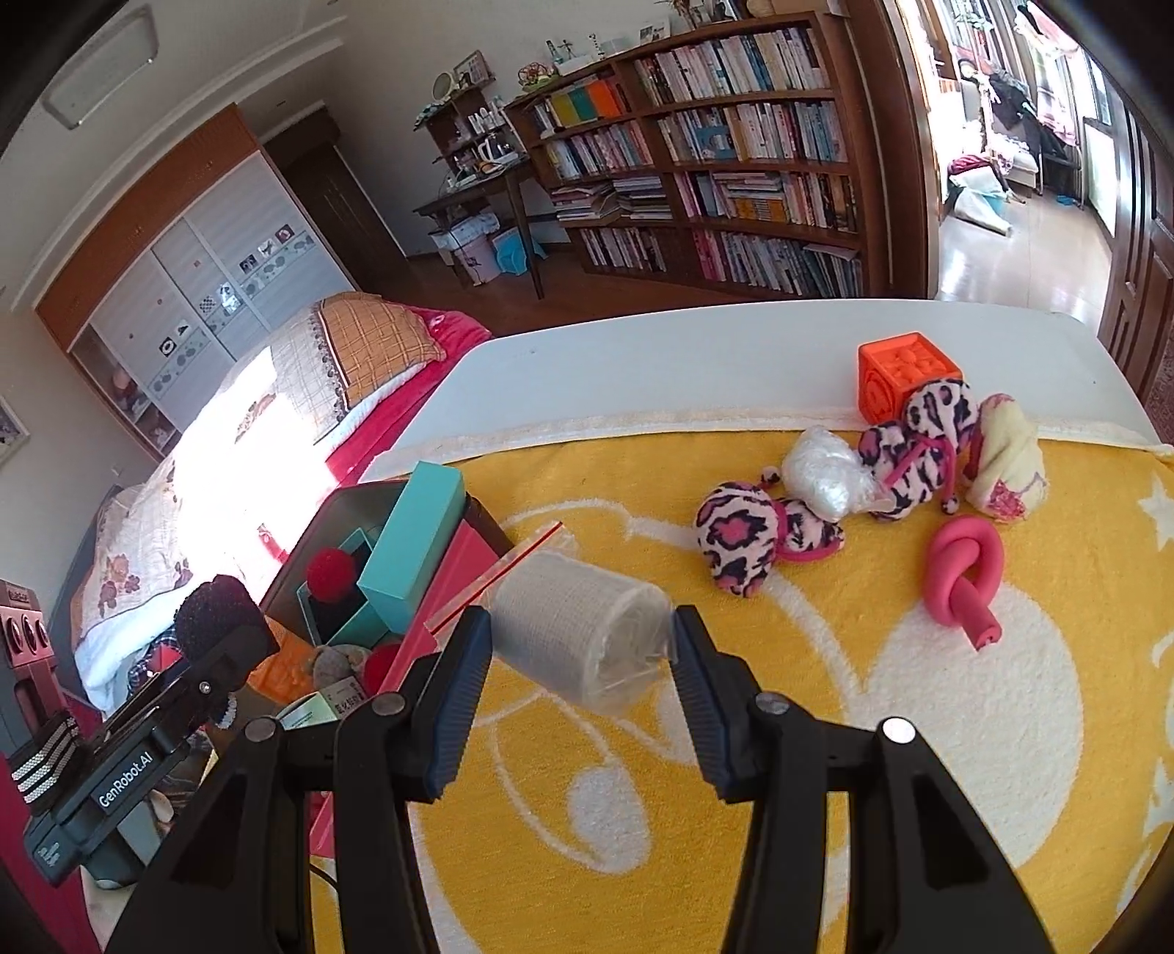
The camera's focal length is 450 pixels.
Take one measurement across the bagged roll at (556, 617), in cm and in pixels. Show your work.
Physical size ≈ 3.5 cm
Edges: (531, 680), (580, 560)
Size in pixels = √((580 - 531)² + (680 - 560)²) = 130 px
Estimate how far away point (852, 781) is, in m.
0.06
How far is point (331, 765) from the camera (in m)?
0.06
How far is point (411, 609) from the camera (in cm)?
21.3
